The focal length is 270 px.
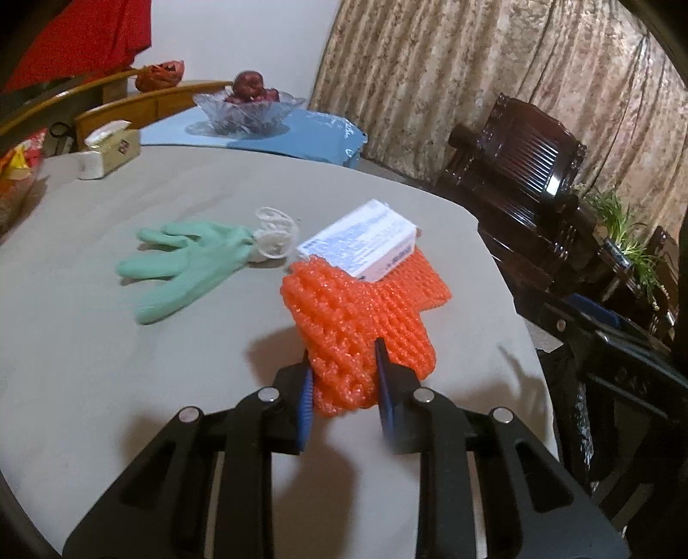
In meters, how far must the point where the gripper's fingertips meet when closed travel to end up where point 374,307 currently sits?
0.027

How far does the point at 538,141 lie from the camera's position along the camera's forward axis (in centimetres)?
119.5

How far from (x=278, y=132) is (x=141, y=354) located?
22.40 inches

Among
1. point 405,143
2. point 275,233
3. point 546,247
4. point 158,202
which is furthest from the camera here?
point 405,143

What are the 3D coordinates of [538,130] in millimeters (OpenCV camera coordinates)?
(1257, -996, 1165)

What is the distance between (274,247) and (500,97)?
1858 mm

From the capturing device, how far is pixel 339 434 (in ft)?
0.476

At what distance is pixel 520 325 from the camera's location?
10.37 inches

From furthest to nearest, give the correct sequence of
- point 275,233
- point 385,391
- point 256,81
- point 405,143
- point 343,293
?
point 405,143 > point 256,81 > point 275,233 > point 343,293 > point 385,391

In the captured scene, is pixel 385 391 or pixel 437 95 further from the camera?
pixel 437 95

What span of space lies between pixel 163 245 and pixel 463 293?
0.316 meters

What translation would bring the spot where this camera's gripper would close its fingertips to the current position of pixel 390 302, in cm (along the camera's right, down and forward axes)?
(2.4, -2.4, 1.3)

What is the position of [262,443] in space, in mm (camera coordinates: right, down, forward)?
(-22, 42, 57)

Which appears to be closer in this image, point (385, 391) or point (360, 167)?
point (385, 391)

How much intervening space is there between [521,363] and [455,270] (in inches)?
5.41

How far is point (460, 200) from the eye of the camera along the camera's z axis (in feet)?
3.744

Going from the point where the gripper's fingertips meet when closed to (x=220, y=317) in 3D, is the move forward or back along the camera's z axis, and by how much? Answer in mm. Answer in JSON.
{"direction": "forward", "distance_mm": 52}

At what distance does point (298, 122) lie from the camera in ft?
2.140

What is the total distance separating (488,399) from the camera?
18.3 centimetres

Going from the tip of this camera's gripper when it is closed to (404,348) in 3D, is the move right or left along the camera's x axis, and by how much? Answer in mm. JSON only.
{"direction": "right", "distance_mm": 29}

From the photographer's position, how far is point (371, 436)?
14.8 cm

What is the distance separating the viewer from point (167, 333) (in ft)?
0.520

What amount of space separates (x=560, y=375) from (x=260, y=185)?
0.440 metres

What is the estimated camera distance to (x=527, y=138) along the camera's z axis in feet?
4.025

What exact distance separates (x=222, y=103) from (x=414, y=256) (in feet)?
1.569

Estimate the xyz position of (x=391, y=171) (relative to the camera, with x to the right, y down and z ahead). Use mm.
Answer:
(375, -907, 2016)

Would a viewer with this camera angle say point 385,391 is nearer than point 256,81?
Yes
